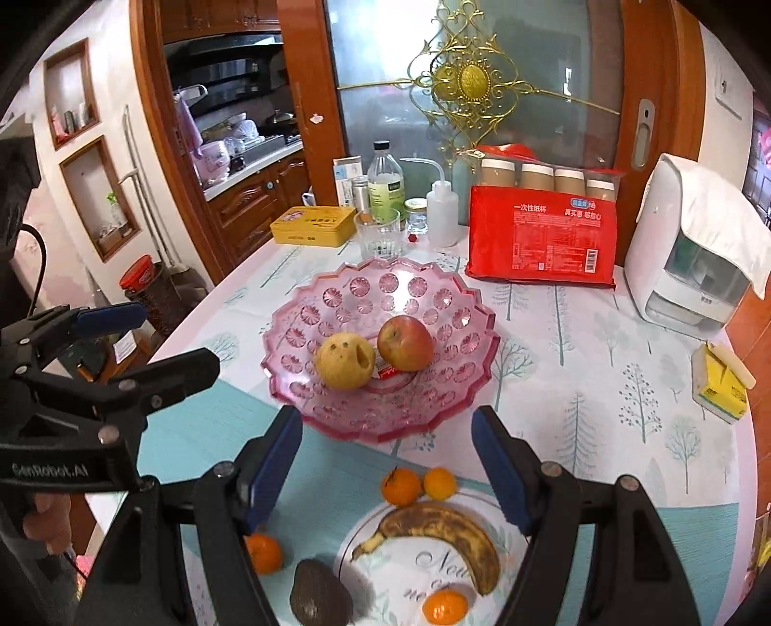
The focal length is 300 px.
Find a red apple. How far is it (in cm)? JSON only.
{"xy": [405, 344], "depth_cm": 33.6}
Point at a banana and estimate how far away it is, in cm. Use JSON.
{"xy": [432, 520], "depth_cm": 22.6}
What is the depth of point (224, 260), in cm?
123.0
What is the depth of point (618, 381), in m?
0.320
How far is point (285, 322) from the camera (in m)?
0.371
